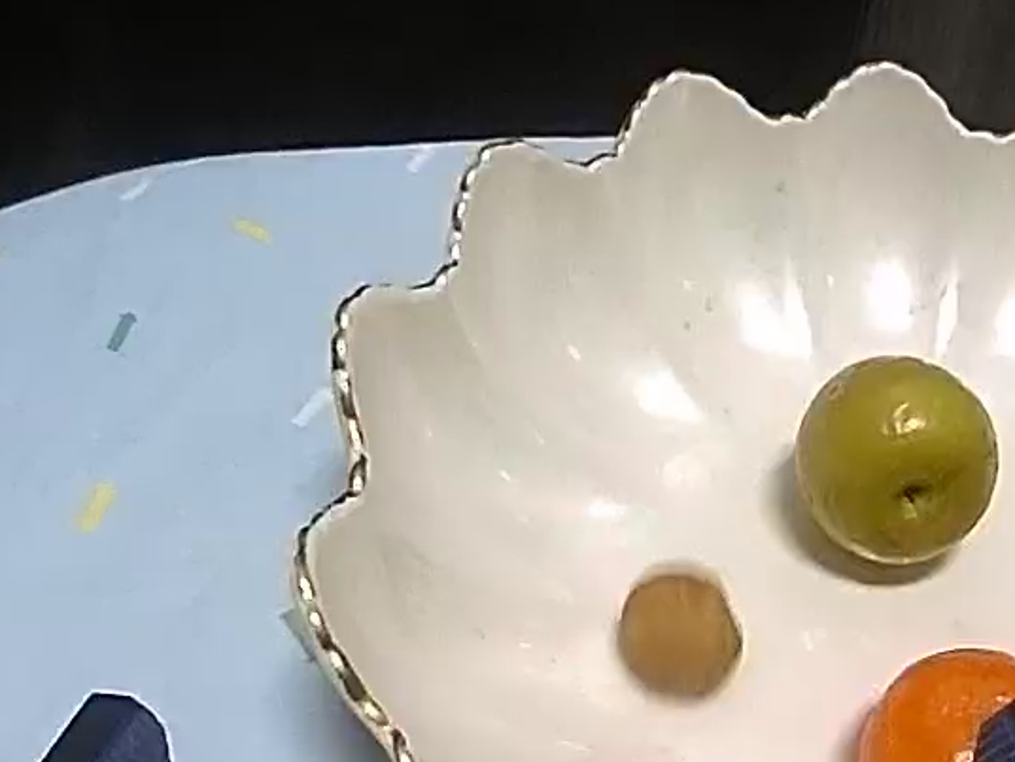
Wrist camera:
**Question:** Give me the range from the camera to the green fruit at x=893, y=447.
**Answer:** about 25.0 cm

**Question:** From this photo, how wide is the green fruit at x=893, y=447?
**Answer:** about 4.7 cm

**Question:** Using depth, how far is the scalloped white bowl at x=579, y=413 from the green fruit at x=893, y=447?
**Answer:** about 7.7 cm

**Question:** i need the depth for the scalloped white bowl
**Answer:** about 28.4 cm

